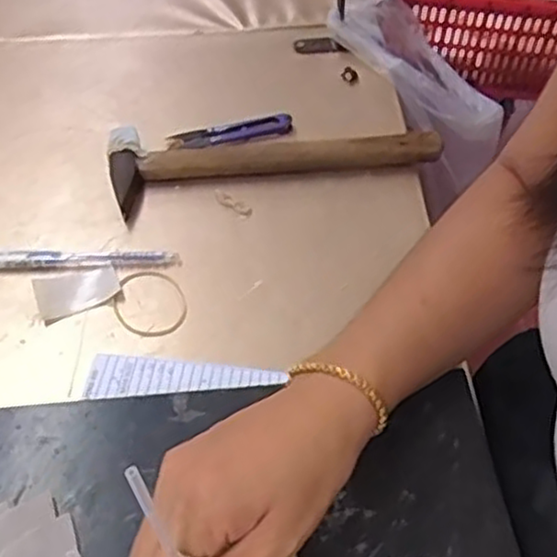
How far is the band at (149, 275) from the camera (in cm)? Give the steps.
Edges: (111, 304), (187, 304)
Actual span ≈ 5.1 cm
Span in the image = 187 - 111 = 76 px
Focal length ≈ 720 px
Distance = focal length × actual span / span in the image = 720 × 5.1 / 76 = 48.3 cm
